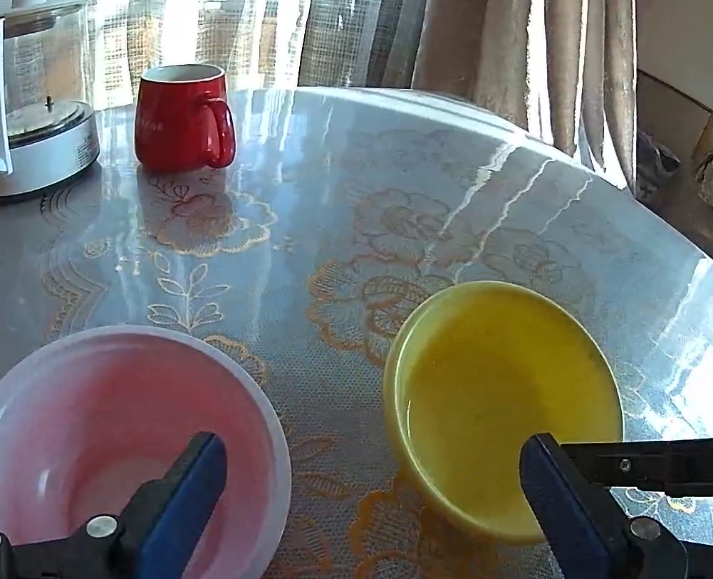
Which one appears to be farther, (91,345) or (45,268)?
(45,268)

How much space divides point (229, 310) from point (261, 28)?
0.770 meters

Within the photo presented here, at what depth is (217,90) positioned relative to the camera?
13.08 inches

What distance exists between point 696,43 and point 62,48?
8.328 ft

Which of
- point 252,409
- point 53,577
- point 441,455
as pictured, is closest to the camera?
point 53,577

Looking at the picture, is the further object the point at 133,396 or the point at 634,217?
the point at 634,217

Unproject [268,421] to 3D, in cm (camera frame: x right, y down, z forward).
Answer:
(-2.8, 4.2, 13.3)

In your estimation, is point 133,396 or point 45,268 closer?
point 133,396

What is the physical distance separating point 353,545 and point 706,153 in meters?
2.321

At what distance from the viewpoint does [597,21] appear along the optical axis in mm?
914

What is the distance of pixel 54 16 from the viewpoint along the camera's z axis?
0.241 metres

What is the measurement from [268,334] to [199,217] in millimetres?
131

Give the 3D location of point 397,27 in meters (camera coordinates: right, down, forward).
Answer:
(0.092, -0.628, 0.908)

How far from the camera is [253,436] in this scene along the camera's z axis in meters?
0.132

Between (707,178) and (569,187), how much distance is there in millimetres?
1711

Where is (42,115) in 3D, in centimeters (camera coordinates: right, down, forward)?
(-28.3, -16.1, 29.6)

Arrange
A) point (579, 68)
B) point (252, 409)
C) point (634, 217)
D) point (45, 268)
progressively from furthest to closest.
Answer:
1. point (579, 68)
2. point (634, 217)
3. point (45, 268)
4. point (252, 409)

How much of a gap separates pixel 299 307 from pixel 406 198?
0.615 feet

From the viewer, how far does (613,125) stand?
4.118 feet

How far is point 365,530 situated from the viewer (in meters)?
0.161

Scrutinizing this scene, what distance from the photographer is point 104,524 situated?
0.222ft

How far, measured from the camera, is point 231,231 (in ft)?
1.007

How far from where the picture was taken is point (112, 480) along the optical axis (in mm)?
148
